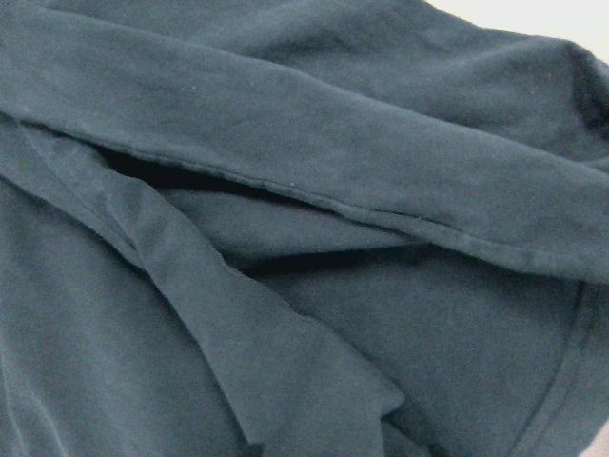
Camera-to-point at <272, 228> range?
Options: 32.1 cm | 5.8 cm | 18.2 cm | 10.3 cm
18.2 cm
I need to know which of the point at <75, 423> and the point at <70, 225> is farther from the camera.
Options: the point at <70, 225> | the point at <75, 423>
the point at <70, 225>
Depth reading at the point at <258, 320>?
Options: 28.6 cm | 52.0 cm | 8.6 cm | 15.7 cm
15.7 cm
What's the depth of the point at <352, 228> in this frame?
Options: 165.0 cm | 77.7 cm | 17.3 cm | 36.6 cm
17.3 cm
